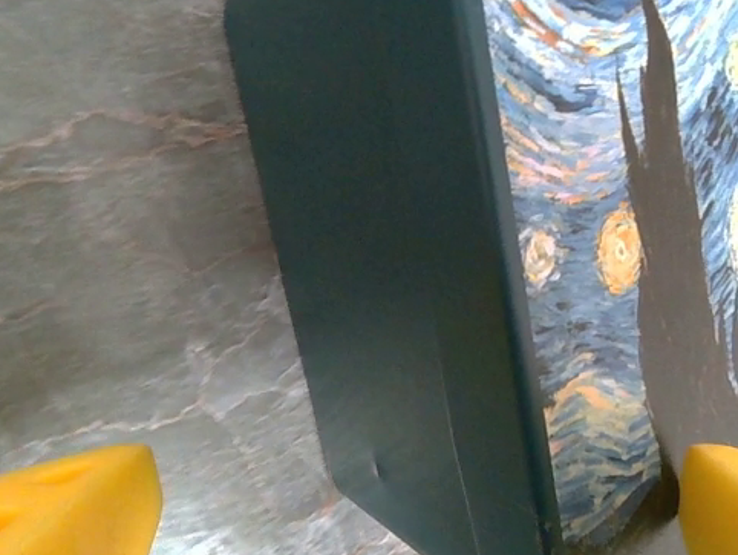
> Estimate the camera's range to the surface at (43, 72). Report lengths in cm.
about 10.7 cm
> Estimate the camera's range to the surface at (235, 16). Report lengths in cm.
about 11.4 cm
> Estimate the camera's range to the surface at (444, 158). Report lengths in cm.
about 6.7 cm
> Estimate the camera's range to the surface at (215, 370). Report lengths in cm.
about 12.8 cm
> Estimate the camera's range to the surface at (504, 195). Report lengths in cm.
about 6.4 cm
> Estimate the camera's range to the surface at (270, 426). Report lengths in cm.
about 13.6 cm
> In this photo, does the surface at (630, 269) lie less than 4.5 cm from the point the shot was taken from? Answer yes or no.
no
